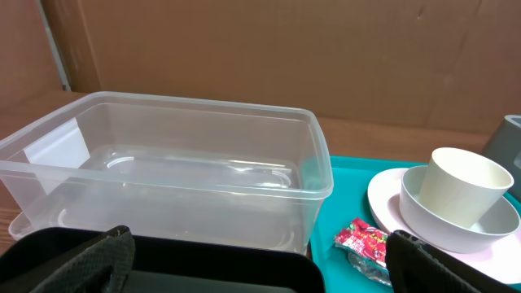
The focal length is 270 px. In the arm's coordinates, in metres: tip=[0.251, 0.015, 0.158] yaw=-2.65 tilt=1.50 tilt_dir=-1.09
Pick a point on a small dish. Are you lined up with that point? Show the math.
Small dish: at (461, 240)
Where the gripper would land if it went straight down: below the picture
Gap right in the picture: about 0.224 m
Gap up in the picture: about 0.124 m
Picture right, in the arm's axes = (cos(yaw), sin(yaw)) = (cos(-2.65), sin(-2.65)) = (-0.882, -0.472)
Picture up, in the arm's axes = (-sin(yaw), cos(yaw)) = (0.472, -0.882)
Move = gap right * picture right + gap up * picture up = 0.224 * (-0.882, -0.472) + 0.124 * (0.472, -0.882) = (-0.139, -0.215) m
New position = tip + move = (0.251, 0.015) + (-0.139, -0.215) = (0.112, -0.200) m
Distance to move = sqrt((-0.139)^2 + (-0.215)^2) = 0.256 m
Lined up (within 0.02 m)? 0.256 >= 0.02, so no
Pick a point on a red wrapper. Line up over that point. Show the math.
Red wrapper: at (361, 237)
Where the gripper would land if it went straight down: below the picture
Gap right in the picture: about 0.124 m
Gap up in the picture: about 0.137 m
Picture right, in the arm's axes = (cos(yaw), sin(yaw)) = (cos(-2.65), sin(-2.65)) = (-0.882, -0.472)
Picture up, in the arm's axes = (-sin(yaw), cos(yaw)) = (0.472, -0.882)
Move = gap right * picture right + gap up * picture up = 0.124 * (-0.882, -0.472) + 0.137 * (0.472, -0.882) = (-0.045, -0.179) m
New position = tip + move = (0.251, 0.015) + (-0.045, -0.179) = (0.206, -0.164) m
Distance to move = sqrt((-0.045)^2 + (-0.179)^2) = 0.185 m
Already lined up (within 0.02 m)? 0.185 >= 0.02, so no
